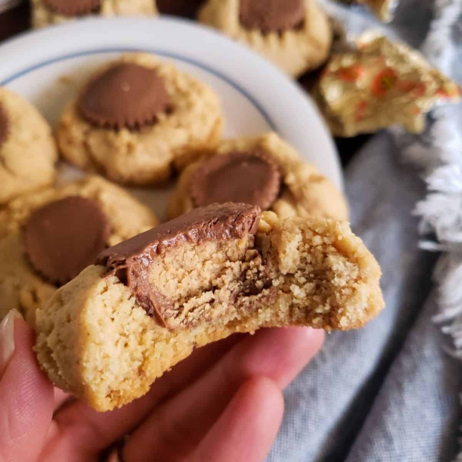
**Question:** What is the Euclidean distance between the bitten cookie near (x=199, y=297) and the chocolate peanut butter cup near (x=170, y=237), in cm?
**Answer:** Around 1.2 cm

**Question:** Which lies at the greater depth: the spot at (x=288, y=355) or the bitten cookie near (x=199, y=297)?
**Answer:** The spot at (x=288, y=355)

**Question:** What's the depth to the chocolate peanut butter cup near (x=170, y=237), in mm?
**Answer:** Around 112 mm

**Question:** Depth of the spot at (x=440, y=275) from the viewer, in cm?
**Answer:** Around 16.2 cm

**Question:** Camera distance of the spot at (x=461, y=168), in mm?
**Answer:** Around 170 mm

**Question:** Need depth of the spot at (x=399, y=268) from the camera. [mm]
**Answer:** Around 167 mm

